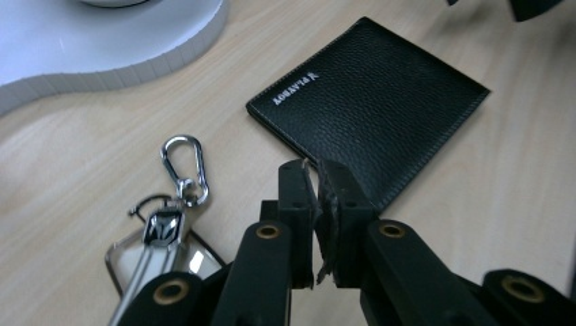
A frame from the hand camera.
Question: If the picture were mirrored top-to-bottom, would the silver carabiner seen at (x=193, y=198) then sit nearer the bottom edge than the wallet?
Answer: No.

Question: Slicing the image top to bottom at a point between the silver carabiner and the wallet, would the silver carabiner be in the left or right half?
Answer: Left.

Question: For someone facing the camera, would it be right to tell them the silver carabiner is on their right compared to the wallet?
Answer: Yes.

